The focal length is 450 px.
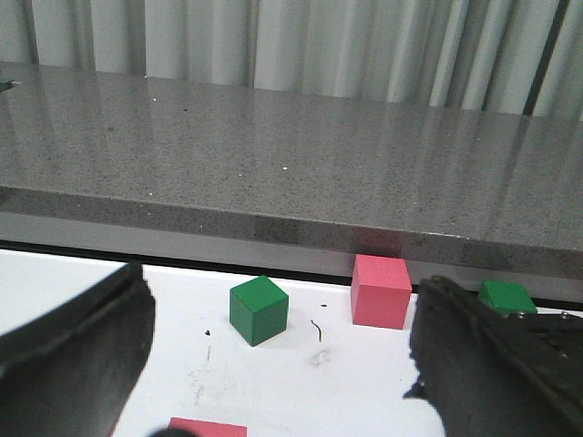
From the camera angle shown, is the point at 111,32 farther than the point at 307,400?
Yes

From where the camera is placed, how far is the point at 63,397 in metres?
0.07

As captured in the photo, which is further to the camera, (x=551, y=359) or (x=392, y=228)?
(x=392, y=228)

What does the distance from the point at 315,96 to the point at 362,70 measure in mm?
134

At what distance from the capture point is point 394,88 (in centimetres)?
110.4

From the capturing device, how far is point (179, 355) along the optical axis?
1.544 ft

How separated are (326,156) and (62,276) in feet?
1.39

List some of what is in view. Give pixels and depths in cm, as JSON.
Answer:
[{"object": "pink cube", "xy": [382, 289], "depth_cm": 50.4}, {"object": "green cube", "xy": [259, 309], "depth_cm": 47.1}]

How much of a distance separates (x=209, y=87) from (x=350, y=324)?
74.1 centimetres

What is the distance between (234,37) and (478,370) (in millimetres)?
1095

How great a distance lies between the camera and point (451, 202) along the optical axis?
0.63m

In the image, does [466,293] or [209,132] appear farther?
[209,132]

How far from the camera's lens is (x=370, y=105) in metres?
1.07

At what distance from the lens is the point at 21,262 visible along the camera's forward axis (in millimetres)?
587

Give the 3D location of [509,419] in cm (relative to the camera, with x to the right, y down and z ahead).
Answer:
(3.6, 3.6, 7.4)

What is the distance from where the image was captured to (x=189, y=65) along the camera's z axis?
3.708 feet

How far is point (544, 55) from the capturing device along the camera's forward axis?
1.05m

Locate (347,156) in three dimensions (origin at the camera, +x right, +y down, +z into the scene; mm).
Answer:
(93, -71, 753)
